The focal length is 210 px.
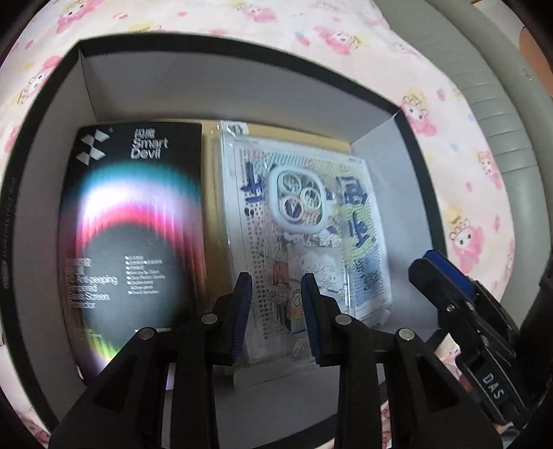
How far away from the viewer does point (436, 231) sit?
0.519ft

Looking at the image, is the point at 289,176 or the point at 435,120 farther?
the point at 435,120

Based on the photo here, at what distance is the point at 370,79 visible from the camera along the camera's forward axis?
0.248 m

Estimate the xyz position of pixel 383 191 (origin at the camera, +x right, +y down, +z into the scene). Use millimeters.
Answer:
(121, -38, 212)

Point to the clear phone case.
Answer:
[297, 203]

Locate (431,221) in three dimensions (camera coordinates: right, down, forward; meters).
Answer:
(0.150, -0.005, 0.162)

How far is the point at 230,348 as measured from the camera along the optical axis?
0.220 ft

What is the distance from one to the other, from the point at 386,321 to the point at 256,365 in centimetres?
15.1

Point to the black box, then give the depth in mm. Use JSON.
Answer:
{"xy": [207, 89], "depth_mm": 131}

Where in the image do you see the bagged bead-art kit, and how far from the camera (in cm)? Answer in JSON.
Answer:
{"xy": [363, 221], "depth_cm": 20.0}

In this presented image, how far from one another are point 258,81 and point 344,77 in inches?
2.78

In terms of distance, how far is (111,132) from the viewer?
4.14 inches

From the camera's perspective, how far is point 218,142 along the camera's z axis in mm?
149

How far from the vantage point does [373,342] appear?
0.060 meters

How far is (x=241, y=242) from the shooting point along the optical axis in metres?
0.138

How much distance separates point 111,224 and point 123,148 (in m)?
0.052

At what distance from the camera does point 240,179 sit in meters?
0.149

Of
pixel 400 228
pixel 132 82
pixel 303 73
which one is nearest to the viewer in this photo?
pixel 132 82

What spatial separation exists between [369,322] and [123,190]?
0.761 feet

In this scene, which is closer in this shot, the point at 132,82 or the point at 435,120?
the point at 132,82
